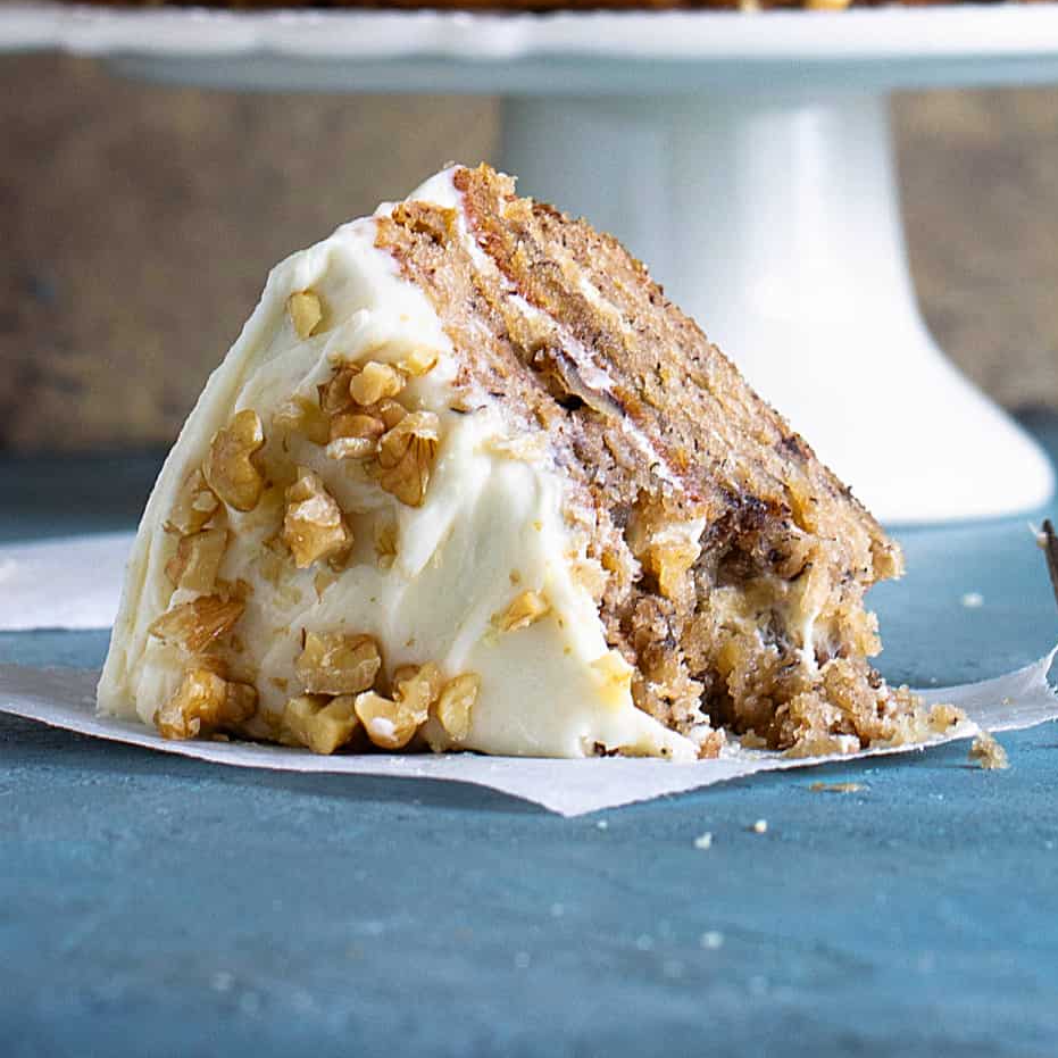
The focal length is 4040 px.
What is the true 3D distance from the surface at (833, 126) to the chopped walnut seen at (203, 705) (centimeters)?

29.3 centimeters

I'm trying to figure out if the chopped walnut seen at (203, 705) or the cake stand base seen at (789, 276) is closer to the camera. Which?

The chopped walnut

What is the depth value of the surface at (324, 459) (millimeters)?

577 millimeters

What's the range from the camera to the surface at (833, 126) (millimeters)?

835 millimeters

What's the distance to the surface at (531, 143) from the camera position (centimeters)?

84.8 centimeters

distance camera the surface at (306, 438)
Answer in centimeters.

57.8 centimeters

